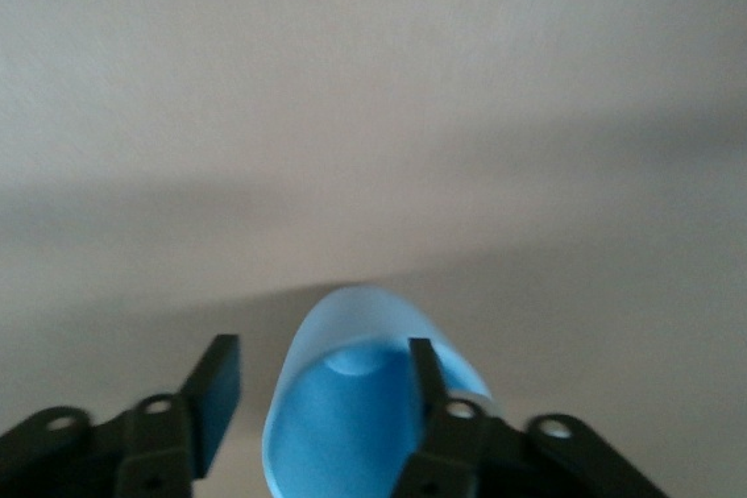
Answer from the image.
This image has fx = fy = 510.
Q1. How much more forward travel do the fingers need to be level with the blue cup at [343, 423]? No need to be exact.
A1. About 6 cm

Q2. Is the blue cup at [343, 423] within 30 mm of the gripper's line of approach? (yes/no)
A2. No

